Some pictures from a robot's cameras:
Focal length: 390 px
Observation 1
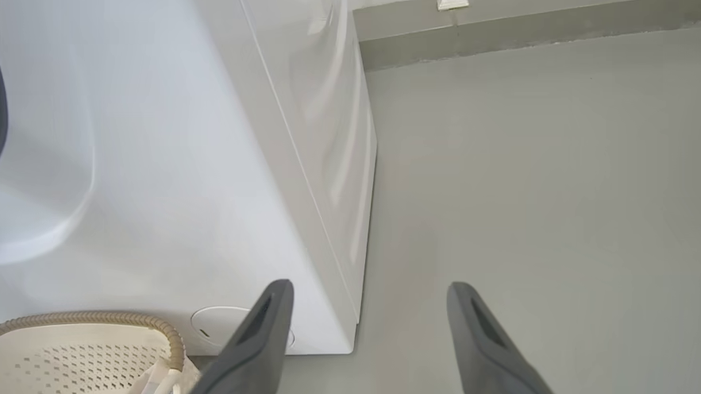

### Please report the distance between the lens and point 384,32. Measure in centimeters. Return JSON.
{"result_cm": 85.6}

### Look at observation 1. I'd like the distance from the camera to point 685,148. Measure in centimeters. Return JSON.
{"result_cm": 53.9}

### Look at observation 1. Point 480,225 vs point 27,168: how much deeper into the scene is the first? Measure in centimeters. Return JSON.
{"result_cm": 24.5}

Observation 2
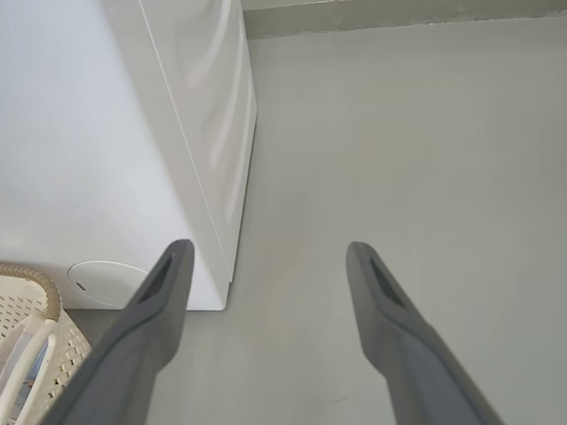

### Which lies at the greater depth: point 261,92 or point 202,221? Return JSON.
{"result": "point 261,92"}

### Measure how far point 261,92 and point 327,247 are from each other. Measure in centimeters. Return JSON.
{"result_cm": 38.1}

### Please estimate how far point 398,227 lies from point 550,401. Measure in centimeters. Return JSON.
{"result_cm": 23.4}

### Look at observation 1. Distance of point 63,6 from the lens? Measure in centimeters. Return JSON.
{"result_cm": 18.2}

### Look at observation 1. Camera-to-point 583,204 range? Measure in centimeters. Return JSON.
{"result_cm": 51.0}

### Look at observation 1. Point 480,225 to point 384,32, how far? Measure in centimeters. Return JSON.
{"result_cm": 52.2}

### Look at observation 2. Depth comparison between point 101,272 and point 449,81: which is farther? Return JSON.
{"result": "point 449,81"}

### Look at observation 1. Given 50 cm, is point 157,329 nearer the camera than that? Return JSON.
{"result": true}

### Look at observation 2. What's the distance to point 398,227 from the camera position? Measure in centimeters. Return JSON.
{"result_cm": 51.8}

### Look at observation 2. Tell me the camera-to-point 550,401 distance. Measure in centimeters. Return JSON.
{"result_cm": 37.9}

